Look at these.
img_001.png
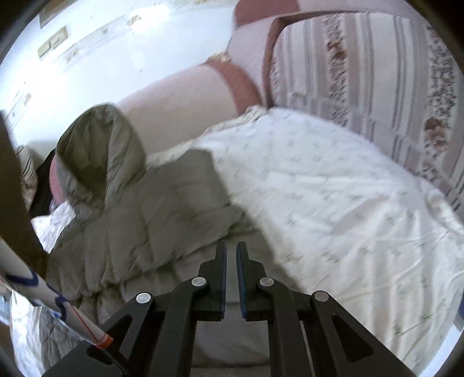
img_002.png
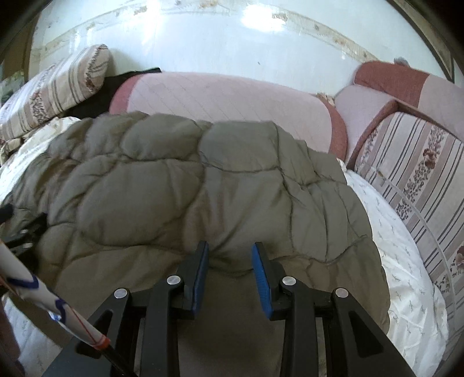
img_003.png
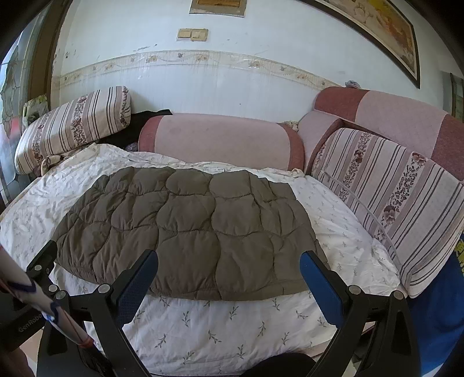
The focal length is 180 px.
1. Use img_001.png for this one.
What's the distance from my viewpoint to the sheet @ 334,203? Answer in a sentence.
It's about 23.6 centimeters away.
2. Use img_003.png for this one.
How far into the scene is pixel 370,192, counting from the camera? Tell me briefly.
Somewhere near 47.7 centimeters.
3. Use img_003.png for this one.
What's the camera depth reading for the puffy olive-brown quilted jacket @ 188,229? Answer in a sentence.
It's about 28.0 centimeters away.
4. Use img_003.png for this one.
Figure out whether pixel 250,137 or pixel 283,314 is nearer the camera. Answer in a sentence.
It's pixel 283,314.
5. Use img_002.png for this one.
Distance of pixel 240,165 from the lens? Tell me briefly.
Roughly 17.7 centimeters from the viewpoint.
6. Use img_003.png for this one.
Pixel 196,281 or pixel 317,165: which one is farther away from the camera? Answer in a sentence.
Pixel 317,165 is further.
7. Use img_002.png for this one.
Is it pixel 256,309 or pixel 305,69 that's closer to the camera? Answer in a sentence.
It looks like pixel 256,309 is nearer.
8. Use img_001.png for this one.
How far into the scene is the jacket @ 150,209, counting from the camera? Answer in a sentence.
I'd say 22.9 centimeters.
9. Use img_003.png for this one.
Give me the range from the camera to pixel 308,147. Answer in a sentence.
I'd estimate 84.4 centimeters.
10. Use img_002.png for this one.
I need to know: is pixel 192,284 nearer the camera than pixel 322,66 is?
Yep.
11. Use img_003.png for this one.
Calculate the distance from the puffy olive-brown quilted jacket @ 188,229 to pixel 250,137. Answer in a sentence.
I get 62.2 centimeters.
